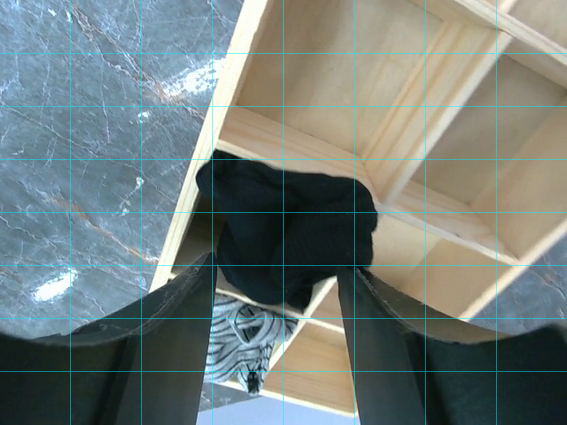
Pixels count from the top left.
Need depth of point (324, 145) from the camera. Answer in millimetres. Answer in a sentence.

It's about 177 millimeters away.

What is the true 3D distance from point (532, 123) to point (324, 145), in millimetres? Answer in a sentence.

It's about 105 millimeters.

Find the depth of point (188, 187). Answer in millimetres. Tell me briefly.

142 millimeters.

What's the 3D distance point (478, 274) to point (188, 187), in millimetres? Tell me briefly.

Roughly 151 millimeters.

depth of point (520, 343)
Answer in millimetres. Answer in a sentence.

That's 40 millimeters.

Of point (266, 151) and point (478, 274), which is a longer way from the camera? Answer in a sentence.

Point (478, 274) sits farther back.

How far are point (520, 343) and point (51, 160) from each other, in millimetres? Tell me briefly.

Straight line: 227 millimeters.

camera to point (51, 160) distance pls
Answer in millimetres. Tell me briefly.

Estimated at 196 millimeters.

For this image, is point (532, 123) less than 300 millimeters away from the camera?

Yes

